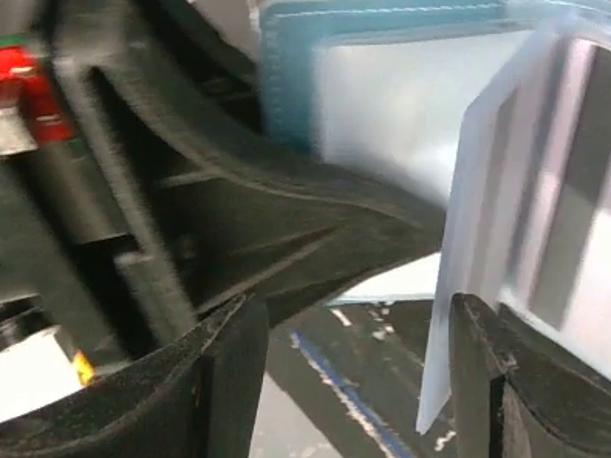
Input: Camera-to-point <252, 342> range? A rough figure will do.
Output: Estimated at 0.13 meters.
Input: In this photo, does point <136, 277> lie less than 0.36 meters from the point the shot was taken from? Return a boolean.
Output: True
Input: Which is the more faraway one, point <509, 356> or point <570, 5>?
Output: Point <570, 5> is more distant.
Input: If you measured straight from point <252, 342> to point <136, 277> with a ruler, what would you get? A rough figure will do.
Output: 0.04 meters
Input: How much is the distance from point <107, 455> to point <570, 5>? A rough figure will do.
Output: I'd say 0.14 meters.
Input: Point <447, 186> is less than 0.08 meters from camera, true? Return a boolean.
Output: False
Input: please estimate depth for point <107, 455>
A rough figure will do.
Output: 0.07 meters, roughly.
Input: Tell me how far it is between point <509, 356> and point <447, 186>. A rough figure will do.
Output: Approximately 0.09 meters.
